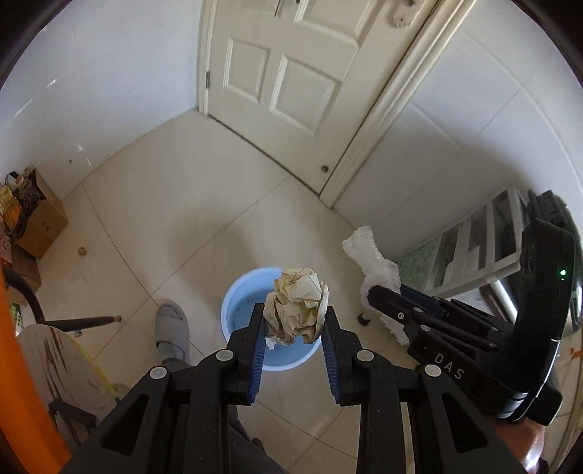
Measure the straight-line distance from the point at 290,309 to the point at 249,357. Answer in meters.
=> I'd say 0.03 metres.
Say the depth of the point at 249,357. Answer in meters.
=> Approximately 0.07 metres.
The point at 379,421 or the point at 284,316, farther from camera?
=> That's the point at 284,316.
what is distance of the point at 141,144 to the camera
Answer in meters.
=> Depth: 0.78 metres.
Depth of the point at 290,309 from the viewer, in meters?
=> The depth is 0.10 metres.
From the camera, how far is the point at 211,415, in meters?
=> About 0.04 metres.
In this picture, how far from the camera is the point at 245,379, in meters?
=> Its depth is about 0.06 metres.
